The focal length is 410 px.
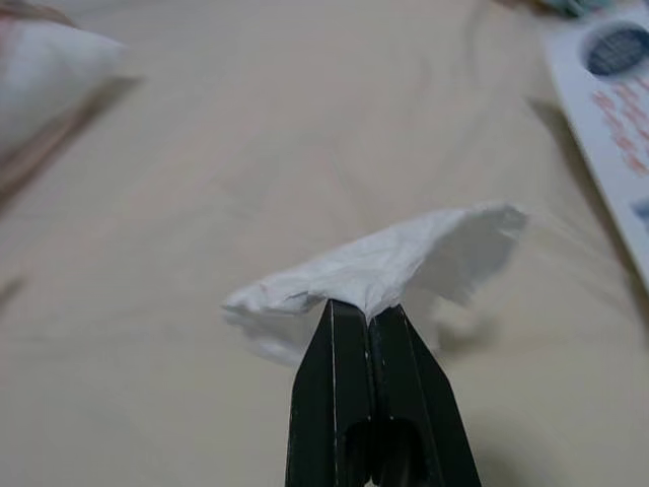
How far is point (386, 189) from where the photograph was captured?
283 mm

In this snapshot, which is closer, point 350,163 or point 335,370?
point 335,370

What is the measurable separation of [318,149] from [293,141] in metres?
0.031

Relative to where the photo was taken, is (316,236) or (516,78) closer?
(316,236)

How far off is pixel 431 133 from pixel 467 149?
0.036m

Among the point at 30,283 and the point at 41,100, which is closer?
the point at 30,283

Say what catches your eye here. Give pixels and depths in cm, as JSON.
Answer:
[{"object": "crumpled white tissue", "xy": [390, 266], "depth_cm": 10.8}]

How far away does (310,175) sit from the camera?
0.316 meters

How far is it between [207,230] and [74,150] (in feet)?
0.815

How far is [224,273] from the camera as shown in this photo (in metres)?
0.264

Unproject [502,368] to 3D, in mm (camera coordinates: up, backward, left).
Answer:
(-57, -177, -76)

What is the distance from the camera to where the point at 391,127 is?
335mm

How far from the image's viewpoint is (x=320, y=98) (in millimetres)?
402

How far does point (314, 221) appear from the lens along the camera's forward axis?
0.915 ft

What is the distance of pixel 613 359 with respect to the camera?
0.559ft

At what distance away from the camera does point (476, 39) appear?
1.343 ft

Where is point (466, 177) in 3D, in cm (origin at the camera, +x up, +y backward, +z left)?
(3.9, -27.1, -9.3)

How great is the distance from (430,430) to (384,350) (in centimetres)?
1.7
